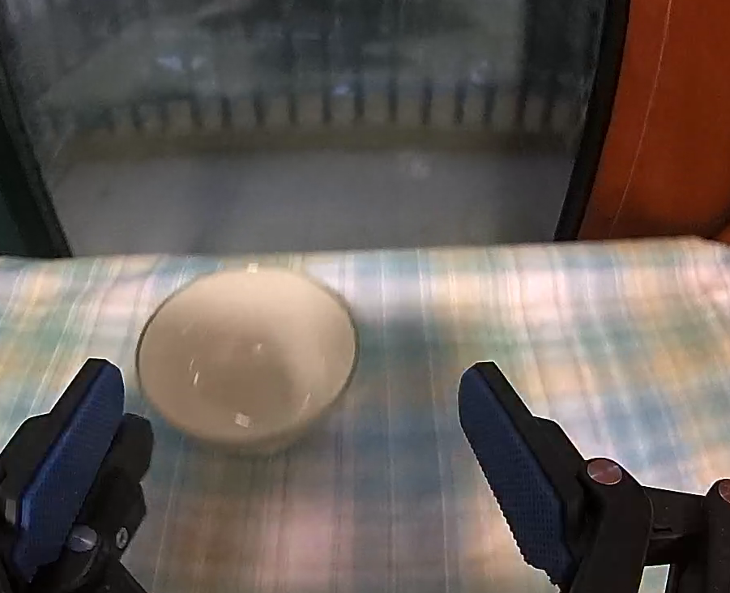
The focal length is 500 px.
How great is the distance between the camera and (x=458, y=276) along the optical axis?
392mm

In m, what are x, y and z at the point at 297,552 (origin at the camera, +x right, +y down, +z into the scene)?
(-0.032, 0.143, 0.252)

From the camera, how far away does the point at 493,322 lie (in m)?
0.370

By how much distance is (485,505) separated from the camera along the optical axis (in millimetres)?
275

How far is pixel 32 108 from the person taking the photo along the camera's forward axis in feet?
1.560

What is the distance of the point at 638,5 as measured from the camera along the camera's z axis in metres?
0.299

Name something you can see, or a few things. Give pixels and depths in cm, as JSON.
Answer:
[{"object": "pale cream bowl", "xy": [248, 365], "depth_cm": 31.2}]

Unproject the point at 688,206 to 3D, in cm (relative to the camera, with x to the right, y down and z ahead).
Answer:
(31.6, -7.3, 40.4)

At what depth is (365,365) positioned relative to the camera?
34.3cm

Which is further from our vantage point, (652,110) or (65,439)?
(652,110)

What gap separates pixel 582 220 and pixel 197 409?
388 millimetres

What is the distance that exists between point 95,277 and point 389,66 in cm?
35.7

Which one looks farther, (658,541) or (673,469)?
(673,469)

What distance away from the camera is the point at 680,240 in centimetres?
41.4

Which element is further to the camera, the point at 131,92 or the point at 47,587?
the point at 131,92

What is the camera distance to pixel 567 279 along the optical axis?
1.280ft

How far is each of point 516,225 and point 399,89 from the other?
25.2cm

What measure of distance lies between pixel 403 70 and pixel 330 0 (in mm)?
108
